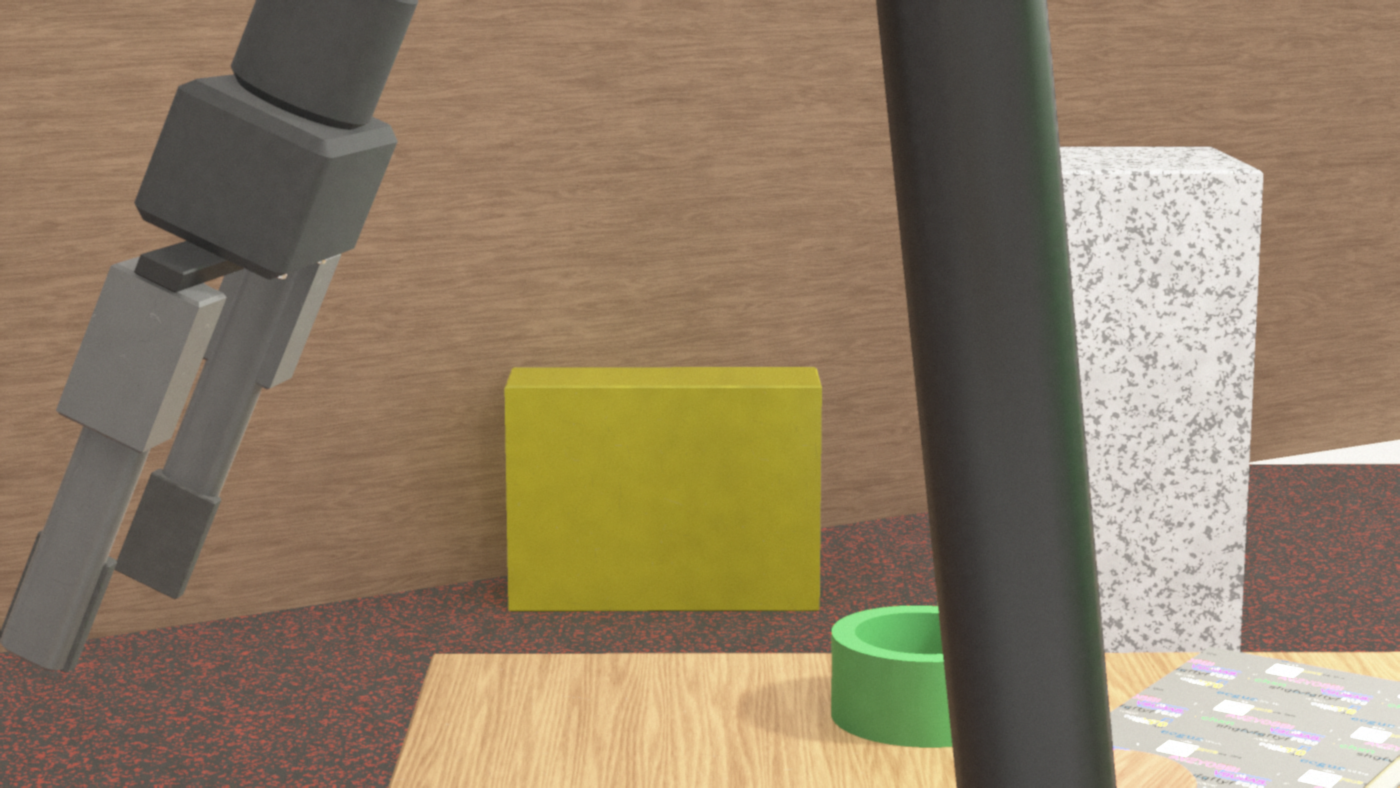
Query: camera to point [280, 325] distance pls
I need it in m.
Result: 0.72
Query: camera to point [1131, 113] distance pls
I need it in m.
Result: 5.36
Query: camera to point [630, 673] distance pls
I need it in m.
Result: 1.39
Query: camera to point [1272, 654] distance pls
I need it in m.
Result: 1.42
